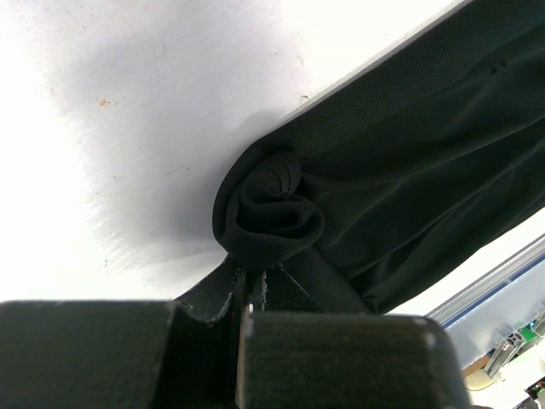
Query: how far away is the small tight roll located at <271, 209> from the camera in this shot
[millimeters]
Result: Roughly 126 millimeters from the viewpoint.
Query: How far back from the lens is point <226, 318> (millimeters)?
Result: That's 39 millimeters.
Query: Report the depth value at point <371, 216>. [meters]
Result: Close to 0.178 meters.
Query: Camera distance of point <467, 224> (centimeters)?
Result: Roughly 23.5 centimeters.
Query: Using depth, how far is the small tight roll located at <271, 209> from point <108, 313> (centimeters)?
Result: Around 9.5 centimeters.
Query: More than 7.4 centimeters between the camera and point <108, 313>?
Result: no
